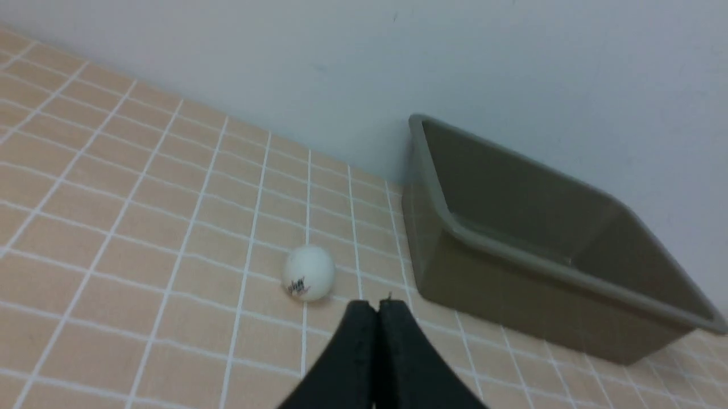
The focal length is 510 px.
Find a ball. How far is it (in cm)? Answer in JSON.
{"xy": [309, 271], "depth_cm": 36.8}
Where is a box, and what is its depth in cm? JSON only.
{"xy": [546, 266], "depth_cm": 40.1}
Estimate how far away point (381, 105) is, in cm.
57.7
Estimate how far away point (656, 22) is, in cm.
53.8
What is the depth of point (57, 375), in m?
0.265
